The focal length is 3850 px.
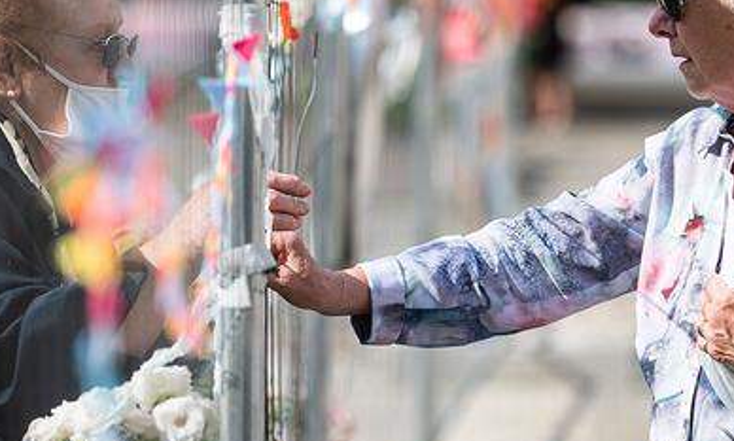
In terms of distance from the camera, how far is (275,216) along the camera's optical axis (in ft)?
15.9

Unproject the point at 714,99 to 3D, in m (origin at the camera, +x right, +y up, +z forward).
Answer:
(0.44, 0.15, 4.92)

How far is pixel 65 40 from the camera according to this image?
162 inches

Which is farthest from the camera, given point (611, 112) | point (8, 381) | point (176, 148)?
point (611, 112)

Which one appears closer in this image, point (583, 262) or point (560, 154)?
point (583, 262)

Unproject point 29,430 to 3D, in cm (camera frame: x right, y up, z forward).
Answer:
(-36, -23, 413)

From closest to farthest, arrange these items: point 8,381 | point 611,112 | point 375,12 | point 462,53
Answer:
point 8,381, point 375,12, point 462,53, point 611,112

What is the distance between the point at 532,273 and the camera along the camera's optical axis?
5.20 meters

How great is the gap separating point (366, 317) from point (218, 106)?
0.56m

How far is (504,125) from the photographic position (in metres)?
19.0

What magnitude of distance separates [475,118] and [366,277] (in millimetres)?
11271

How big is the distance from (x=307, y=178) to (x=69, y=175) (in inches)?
81.8

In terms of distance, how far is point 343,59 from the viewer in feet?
26.2

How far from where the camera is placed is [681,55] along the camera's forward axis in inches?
196

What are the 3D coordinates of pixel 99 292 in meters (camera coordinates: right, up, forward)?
(-0.30, -0.08, 4.30)

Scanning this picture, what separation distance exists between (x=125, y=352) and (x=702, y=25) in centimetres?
92

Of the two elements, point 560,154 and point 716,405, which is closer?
point 716,405

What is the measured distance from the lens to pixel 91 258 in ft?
14.0

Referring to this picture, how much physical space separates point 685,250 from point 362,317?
47 cm

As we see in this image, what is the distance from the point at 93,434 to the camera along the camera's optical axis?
4.34 m

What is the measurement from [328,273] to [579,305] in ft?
1.40

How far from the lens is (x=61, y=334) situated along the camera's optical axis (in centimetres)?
420
